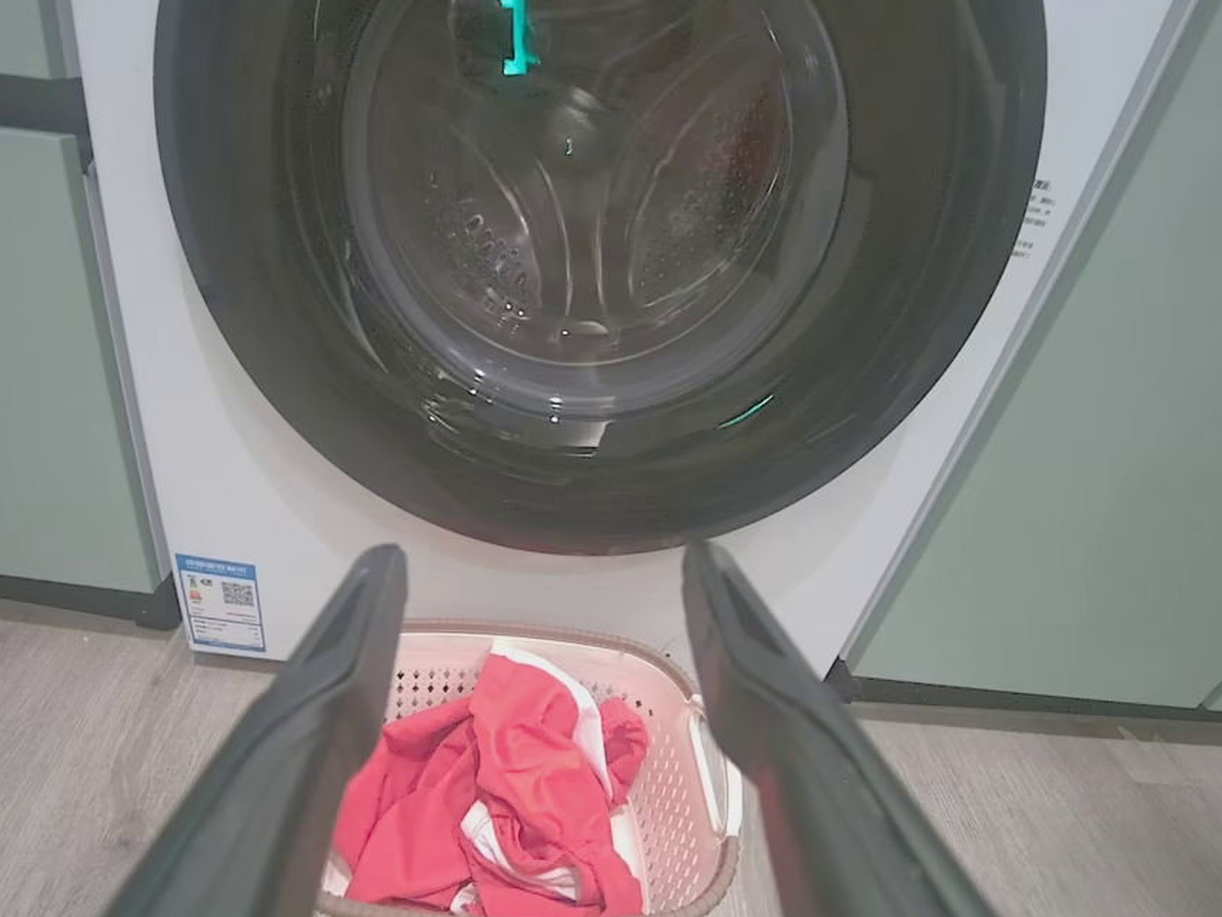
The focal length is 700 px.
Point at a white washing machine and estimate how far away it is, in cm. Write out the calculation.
Location: (587, 253)
Endpoints: (120, 327), (1024, 327)
Size in pixels = 1024 - 120 = 904 px
True size ~ 63.2 cm
Depth = focal length * true size / size in pixels = 700 * 63.2 / 904 = 48.9 cm
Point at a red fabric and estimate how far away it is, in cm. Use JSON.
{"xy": [486, 750], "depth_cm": 51.2}
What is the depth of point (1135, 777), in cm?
77.0
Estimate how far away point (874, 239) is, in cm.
41.7
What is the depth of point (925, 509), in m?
0.591
